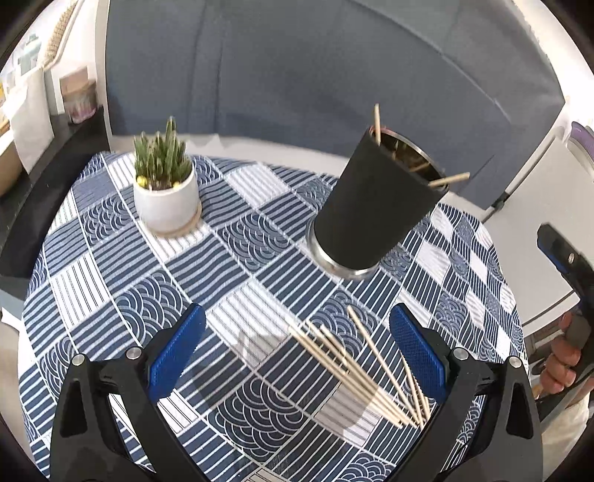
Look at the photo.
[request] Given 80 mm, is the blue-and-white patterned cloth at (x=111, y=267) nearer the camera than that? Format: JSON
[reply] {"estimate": false}
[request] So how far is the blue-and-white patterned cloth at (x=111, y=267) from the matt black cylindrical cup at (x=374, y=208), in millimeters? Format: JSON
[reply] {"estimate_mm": 292}
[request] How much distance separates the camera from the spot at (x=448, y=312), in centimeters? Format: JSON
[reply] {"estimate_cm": 31}
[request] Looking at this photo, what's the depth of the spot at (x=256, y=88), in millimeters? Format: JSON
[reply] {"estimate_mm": 313}
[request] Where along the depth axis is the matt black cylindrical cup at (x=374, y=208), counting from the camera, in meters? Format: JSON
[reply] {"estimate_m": 0.21}
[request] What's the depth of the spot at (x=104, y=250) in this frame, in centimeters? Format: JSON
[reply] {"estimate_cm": 20}
